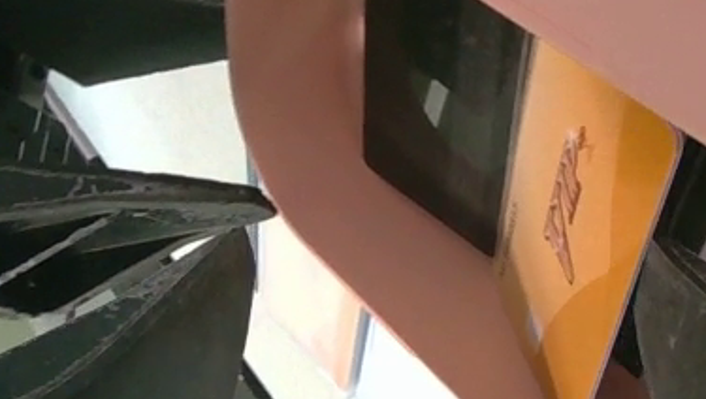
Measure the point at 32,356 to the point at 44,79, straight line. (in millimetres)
Approx. 182 millimetres
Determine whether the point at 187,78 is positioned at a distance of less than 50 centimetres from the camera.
Yes
